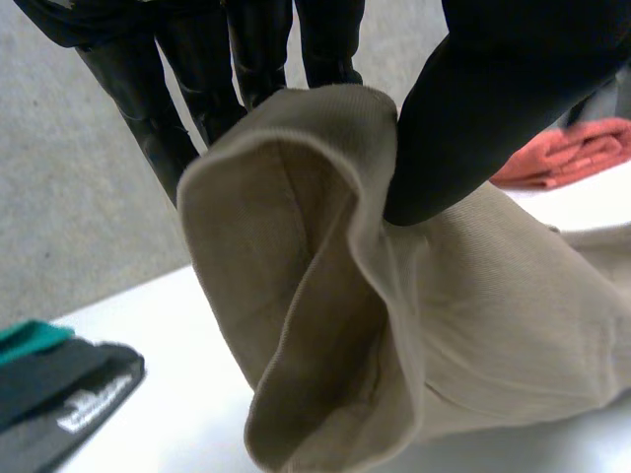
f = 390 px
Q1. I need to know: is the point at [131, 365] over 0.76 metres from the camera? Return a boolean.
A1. false

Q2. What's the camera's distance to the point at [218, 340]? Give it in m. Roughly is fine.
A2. The depth is 0.39 metres.

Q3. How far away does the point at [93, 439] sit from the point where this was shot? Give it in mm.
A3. Approximately 290 millimetres.

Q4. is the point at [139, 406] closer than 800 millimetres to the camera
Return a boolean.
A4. true

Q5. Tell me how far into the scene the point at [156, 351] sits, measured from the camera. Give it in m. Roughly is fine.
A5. Roughly 0.40 metres from the viewpoint.

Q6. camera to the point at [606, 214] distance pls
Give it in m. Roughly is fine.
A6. Somewhere near 0.43 metres.

